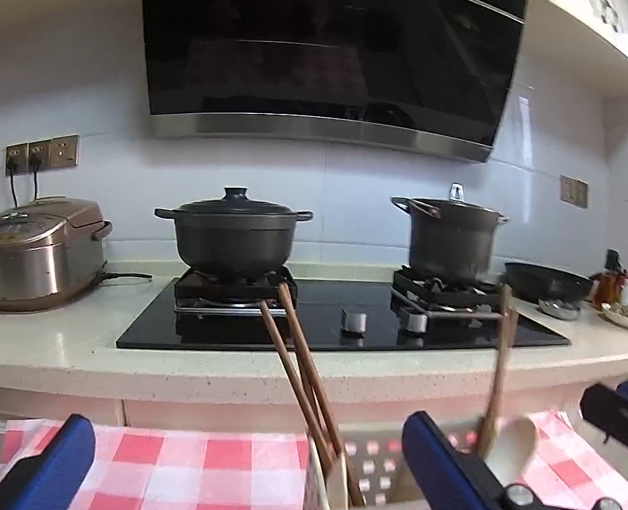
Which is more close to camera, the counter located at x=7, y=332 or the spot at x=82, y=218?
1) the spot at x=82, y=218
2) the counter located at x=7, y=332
2
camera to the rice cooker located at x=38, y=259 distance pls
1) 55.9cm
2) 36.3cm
1
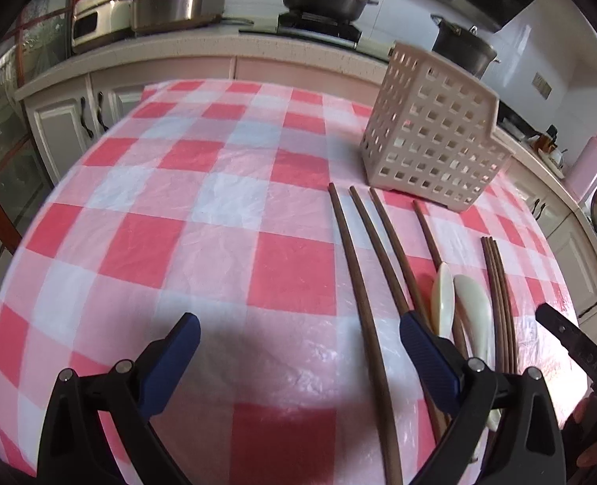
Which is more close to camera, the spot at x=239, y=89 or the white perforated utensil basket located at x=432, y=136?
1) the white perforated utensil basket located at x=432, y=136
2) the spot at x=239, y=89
1
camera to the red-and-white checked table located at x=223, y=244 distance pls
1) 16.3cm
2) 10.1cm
1
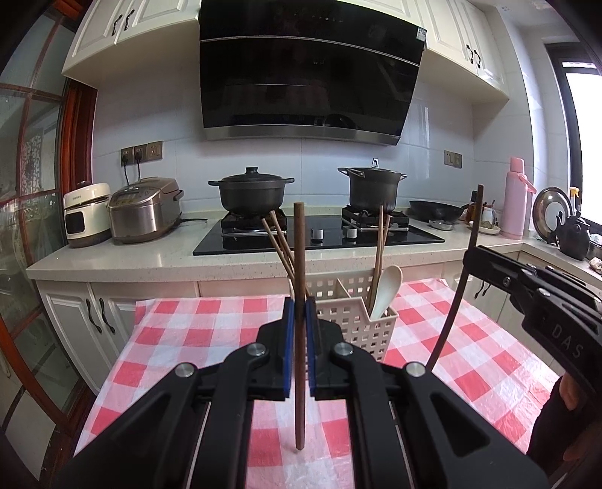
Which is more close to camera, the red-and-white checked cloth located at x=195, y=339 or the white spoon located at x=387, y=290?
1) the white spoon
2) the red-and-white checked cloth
1
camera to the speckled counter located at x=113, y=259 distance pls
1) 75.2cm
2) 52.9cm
2
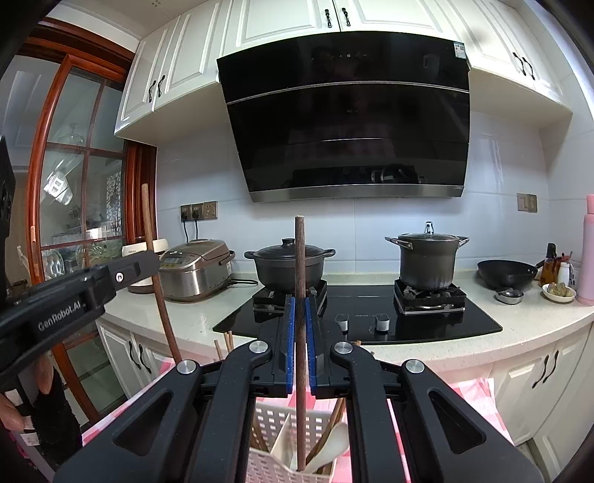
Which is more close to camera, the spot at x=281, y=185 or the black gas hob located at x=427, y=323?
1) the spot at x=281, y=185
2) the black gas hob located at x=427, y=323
2
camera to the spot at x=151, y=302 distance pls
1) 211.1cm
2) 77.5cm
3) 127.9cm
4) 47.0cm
2
